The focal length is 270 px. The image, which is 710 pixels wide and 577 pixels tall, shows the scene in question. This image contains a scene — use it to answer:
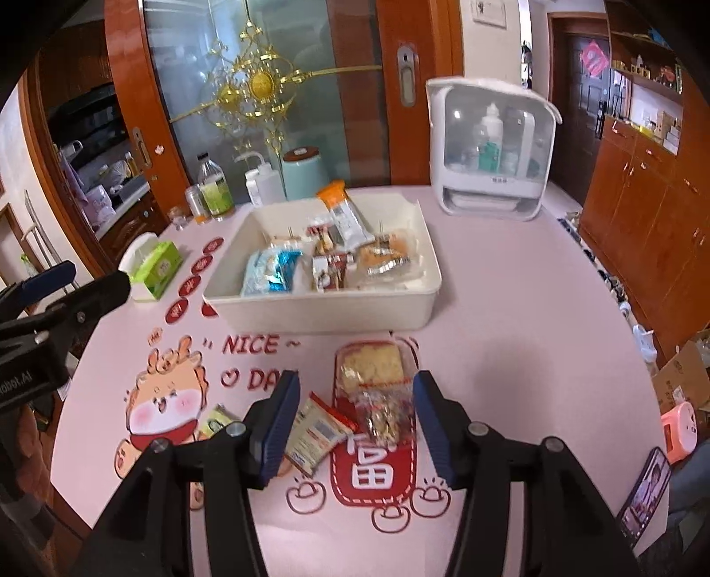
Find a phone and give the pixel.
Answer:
[646,497]

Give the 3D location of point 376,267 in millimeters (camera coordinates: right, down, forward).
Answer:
(32, -58, 407)

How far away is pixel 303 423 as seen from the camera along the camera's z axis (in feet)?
0.911

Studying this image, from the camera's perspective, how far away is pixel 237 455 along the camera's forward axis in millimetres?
66

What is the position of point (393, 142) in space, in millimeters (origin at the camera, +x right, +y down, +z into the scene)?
(96, -414, 593)

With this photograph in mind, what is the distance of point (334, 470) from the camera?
253 mm

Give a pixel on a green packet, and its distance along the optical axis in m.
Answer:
[215,420], 0.282 m

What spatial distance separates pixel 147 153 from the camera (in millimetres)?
564

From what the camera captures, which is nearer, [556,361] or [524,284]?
[556,361]

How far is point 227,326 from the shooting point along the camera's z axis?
404mm

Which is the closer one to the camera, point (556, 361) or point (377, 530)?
point (377, 530)

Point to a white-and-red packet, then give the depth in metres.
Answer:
(315, 433), 0.270 metres

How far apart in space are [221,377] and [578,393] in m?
0.499

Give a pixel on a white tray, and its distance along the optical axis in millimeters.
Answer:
[249,311], 337 millimeters

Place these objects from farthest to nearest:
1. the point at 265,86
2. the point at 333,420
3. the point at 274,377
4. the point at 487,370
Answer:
the point at 265,86 > the point at 274,377 > the point at 487,370 > the point at 333,420

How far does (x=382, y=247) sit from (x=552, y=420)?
0.349 metres

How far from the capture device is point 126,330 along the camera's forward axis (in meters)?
0.424

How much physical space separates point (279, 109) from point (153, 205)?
1366 mm

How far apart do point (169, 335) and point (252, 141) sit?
1.778 ft

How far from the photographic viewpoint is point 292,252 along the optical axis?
0.386 meters

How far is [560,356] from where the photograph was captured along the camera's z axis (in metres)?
0.302
